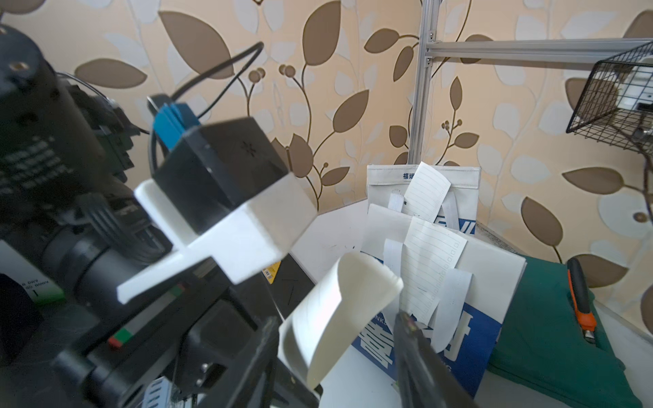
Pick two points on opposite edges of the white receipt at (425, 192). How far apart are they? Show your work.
Physical span ~ 6.3 cm
Endpoints: (409, 185), (443, 201)
Span in pixels = sqrt((443 - 409)**2 + (201 - 185)**2) = 38 px
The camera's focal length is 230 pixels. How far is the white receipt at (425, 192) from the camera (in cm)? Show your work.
Depth = focal length * physical span / span in pixels = 230 * 6.3 / 38 = 38.1 cm
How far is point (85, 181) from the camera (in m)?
0.122
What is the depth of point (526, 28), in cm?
47.4
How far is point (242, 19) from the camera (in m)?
0.491
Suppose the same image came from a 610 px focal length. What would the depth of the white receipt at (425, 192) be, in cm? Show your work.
Depth = focal length * physical span / span in pixels = 610 * 6.3 / 38 = 101.1 cm
